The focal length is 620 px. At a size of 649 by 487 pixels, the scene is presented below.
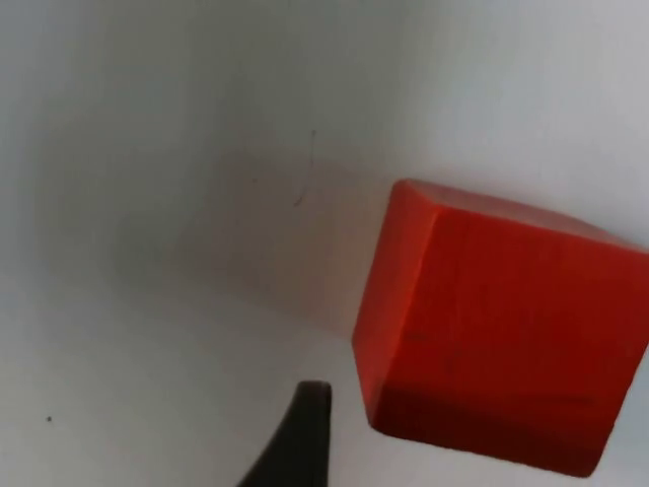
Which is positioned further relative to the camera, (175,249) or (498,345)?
(175,249)

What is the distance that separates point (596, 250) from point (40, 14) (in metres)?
0.142

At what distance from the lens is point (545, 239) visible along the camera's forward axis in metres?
0.116

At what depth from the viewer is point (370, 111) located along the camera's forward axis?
0.533 feet

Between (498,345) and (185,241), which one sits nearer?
(498,345)

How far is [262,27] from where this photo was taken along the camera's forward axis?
158 millimetres

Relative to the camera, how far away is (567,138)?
164 mm

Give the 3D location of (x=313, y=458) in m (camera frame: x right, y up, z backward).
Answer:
(-0.001, -0.028, -0.089)

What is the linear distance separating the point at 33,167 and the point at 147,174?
3.0cm

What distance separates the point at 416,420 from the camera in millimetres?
126

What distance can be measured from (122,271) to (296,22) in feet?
0.267

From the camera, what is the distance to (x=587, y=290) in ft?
0.387

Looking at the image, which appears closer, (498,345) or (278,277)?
(498,345)

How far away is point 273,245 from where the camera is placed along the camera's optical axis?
0.560 ft

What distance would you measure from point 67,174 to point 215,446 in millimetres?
88

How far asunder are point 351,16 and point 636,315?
97mm

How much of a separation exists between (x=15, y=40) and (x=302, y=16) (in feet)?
0.240

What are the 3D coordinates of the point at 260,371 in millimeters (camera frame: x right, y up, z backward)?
(-18, -32, -179)

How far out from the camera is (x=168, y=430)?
0.183m

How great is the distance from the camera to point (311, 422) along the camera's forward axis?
98 mm

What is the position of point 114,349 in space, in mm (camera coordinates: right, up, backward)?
(-60, -25, -177)
